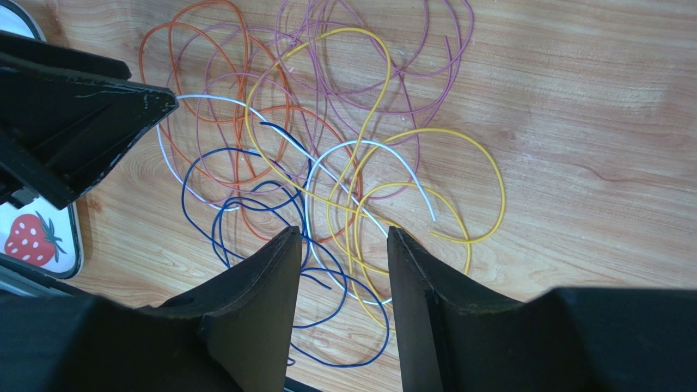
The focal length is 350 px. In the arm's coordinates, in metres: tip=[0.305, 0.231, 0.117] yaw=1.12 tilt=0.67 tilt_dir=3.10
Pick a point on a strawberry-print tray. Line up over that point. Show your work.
Strawberry-print tray: pixel (40, 229)
Going straight down, the gripper lands at: (389, 181)
Gap right in the picture ≈ -0.380 m
Gap up in the picture ≈ -0.077 m
Picture right, in the arm's axes = (cos(yaw), sin(yaw)) = (cos(1.12), sin(1.12)) = (0.436, 0.900)
Picture up, in the arm's axes = (-sin(yaw), cos(yaw)) = (-0.900, 0.436)
Move = gap right × picture right + gap up × picture up = -0.380 × (0.436, 0.900) + (-0.077) × (-0.900, 0.436) = (-0.096, -0.376) m
Target = tip + move = (0.305, 0.231) + (-0.096, -0.376) = (0.209, -0.145) m
Length of the move = √((-0.096)² + (-0.376)²) = 0.388 m
Lined up before moving (within 0.02 m)? 0.388 ≥ 0.02, so no
